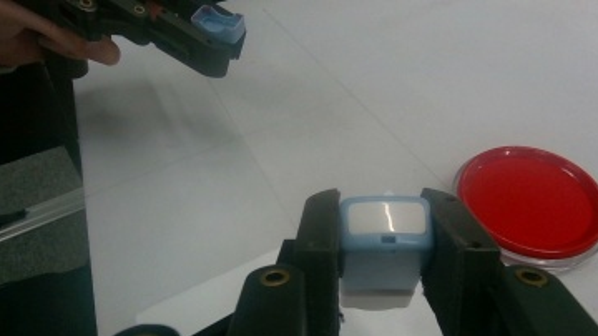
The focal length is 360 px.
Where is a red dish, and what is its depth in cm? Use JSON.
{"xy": [534, 197], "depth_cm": 19.5}
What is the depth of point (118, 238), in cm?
20.9
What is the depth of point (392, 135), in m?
0.253
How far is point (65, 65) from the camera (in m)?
0.234
